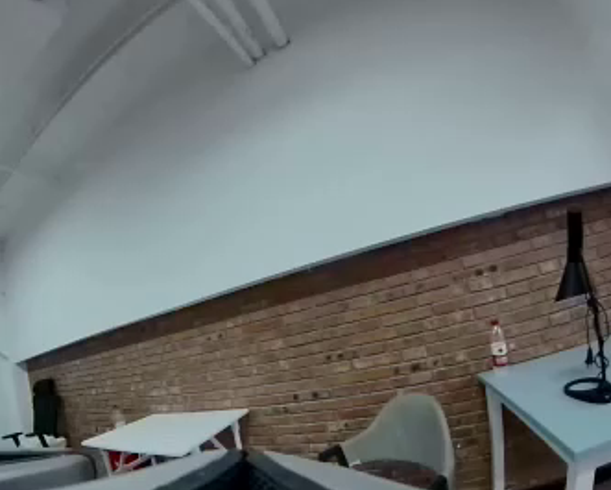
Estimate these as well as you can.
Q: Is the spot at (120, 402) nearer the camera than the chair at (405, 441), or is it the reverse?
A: chair at (405, 441)
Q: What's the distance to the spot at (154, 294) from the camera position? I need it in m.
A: 1.5
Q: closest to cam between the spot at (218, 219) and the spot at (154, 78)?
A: spot at (218, 219)
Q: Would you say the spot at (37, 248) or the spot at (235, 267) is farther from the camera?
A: spot at (37, 248)
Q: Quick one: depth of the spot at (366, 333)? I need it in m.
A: 1.3
